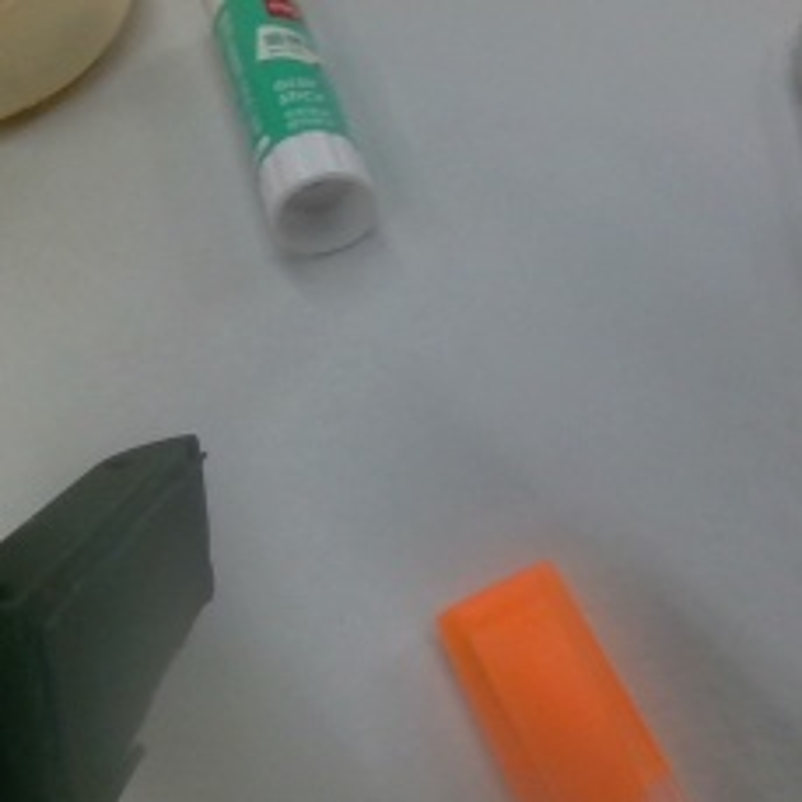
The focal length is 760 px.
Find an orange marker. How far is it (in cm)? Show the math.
Pixel: (562, 712)
Endpoints: (495, 759), (628, 695)
Apparent size = √((628 - 495)² + (759 - 695)²) = 148 px
Real size ≈ 2.4 cm
Depth = focal length × real size / apparent size = 760 × 2.4 / 148 = 12.3 cm
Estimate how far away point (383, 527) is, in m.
0.154
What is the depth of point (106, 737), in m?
0.072
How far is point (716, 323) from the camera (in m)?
0.166
